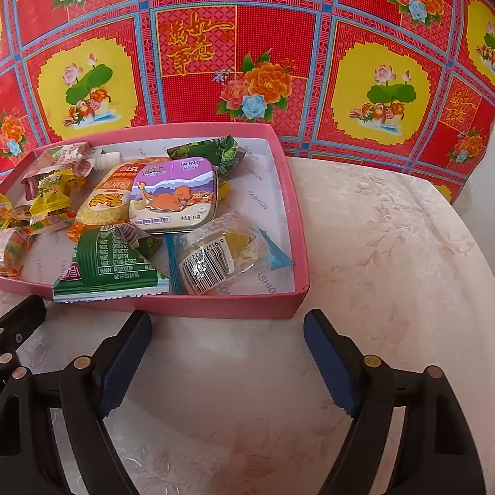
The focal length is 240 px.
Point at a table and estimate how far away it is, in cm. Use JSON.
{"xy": [384, 260], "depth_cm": 14.0}
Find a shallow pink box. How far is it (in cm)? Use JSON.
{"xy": [228, 306], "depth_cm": 10.2}
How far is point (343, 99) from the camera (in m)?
0.172
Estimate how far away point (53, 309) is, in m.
0.118
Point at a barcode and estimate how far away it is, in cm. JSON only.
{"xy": [216, 256], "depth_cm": 12.5}
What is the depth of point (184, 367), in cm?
10.4
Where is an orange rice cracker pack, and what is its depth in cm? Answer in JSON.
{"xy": [107, 198], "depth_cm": 14.4}
